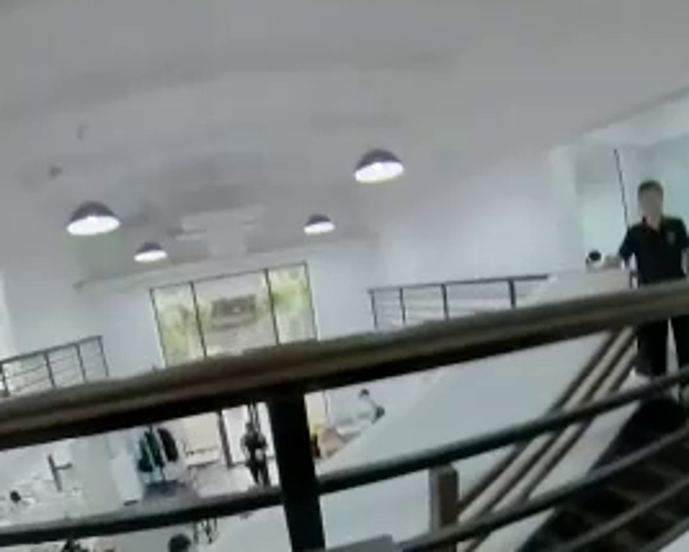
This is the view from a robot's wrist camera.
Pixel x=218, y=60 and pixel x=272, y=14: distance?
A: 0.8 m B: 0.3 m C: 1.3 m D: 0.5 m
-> A
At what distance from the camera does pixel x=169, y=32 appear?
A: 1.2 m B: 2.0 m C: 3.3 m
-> C
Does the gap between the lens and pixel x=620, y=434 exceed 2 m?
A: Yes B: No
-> A
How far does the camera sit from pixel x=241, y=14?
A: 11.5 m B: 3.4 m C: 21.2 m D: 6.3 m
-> B
